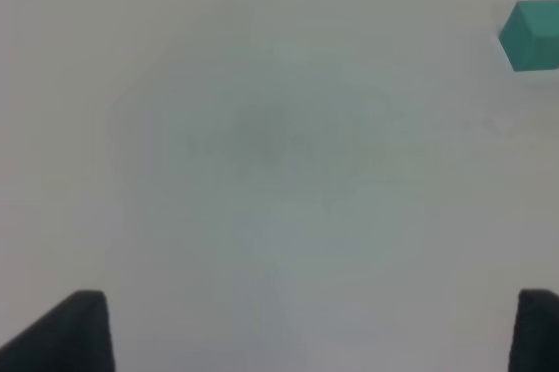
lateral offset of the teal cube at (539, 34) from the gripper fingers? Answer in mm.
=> Right: 181 millimetres.
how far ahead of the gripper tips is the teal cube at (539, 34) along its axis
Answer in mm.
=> About 366 millimetres.
